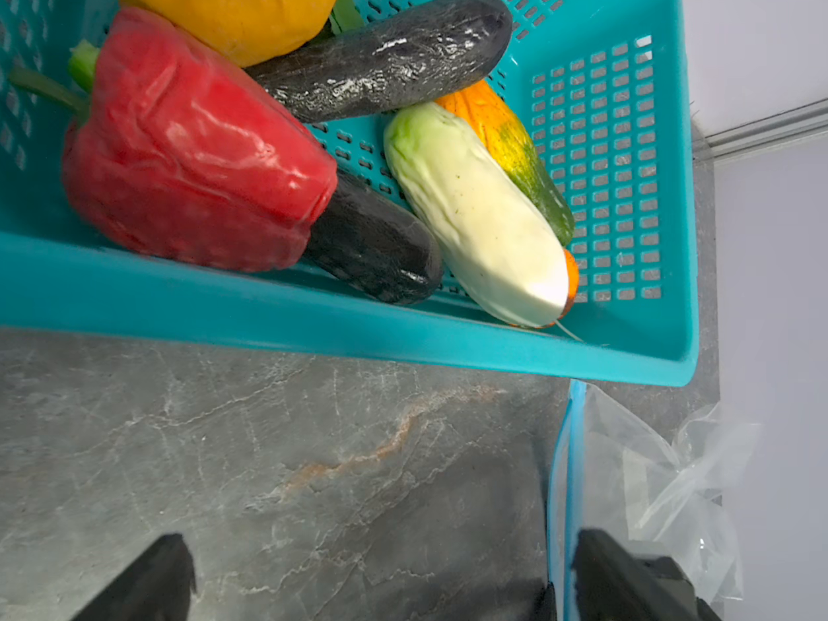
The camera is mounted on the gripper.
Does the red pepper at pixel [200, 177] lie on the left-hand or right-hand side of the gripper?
left
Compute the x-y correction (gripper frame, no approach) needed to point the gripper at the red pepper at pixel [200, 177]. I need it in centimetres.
4.4 cm to the left and 6.4 cm up
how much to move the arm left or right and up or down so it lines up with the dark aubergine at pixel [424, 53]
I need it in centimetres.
2.6 cm to the right and 9.4 cm up
